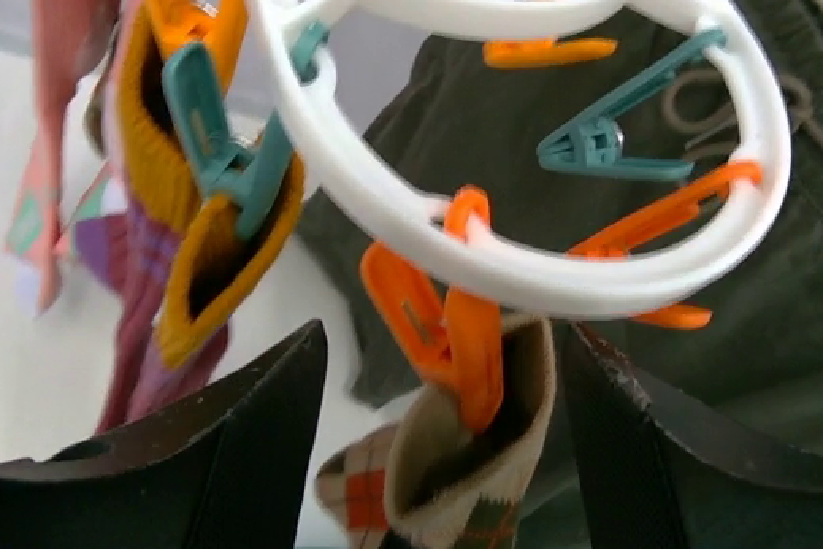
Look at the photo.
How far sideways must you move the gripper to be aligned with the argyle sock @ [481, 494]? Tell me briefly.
Laterally, the argyle sock @ [481, 494] lies away from the gripper tips by 0.010 m right.

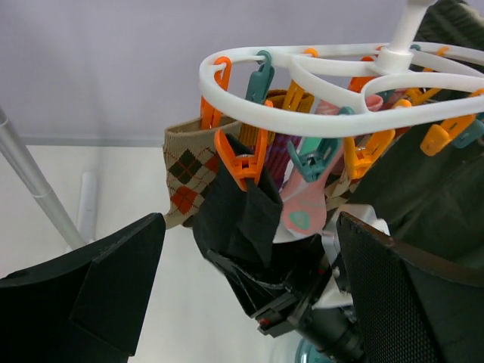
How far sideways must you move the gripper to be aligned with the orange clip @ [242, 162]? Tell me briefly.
Laterally, the orange clip @ [242, 162] lies away from the gripper tips by 0.004 m left.

